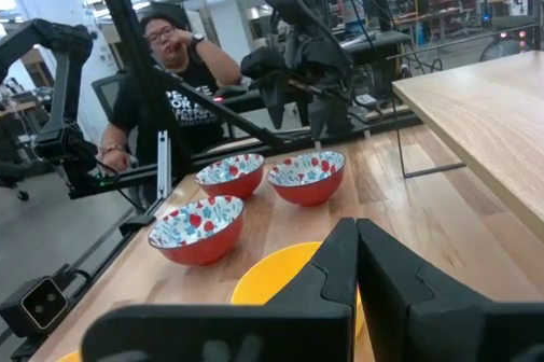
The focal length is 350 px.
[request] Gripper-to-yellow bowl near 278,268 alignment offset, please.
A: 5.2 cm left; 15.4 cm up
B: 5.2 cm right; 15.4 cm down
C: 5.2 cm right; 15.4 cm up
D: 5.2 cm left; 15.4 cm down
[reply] D
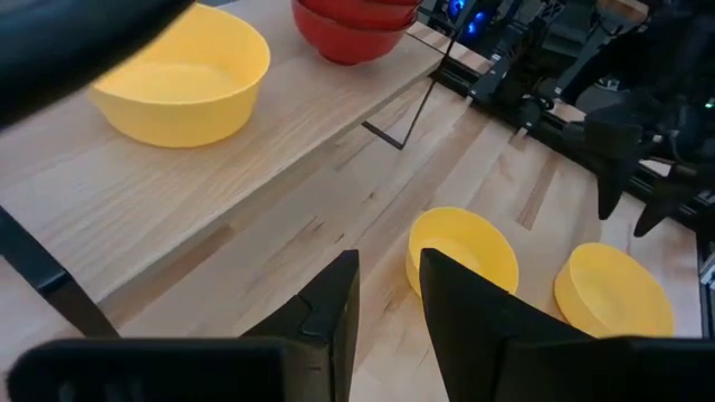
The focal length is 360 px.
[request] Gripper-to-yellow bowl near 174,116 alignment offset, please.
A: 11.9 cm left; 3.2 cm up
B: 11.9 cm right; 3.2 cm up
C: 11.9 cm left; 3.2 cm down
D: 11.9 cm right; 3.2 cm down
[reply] A
